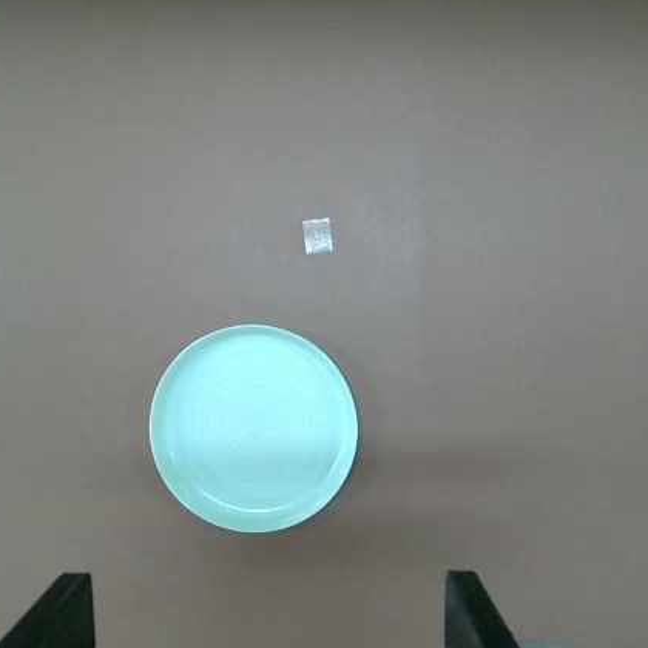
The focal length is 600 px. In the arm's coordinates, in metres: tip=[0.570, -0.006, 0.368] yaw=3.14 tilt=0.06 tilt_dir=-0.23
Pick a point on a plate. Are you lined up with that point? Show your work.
Plate: pixel (252, 421)
Spot straight below the gripper: (319, 397)
Offset right in the picture: about -0.061 m
Offset up in the picture: about -0.021 m
Picture right, in the arm's axes = (cos(yaw), sin(yaw)) = (cos(3.14), sin(3.14)) = (-1.000, 0.002)
Picture up, in the arm's axes = (-sin(yaw), cos(yaw)) = (-0.002, -1.000)
Move = offset right * picture right + offset up * picture up = -0.061 * (-1.000, 0.002) + (-0.021) * (-0.002, -1.000) = (0.061, 0.021) m
Goal = tip + move = (0.570, -0.006) + (0.061, 0.021) = (0.631, 0.015) m
Length of the move = sqrt(0.061^2 + 0.021^2) = 0.065 m
Lined up (within 0.02 m)? 0.065 >= 0.02, so no
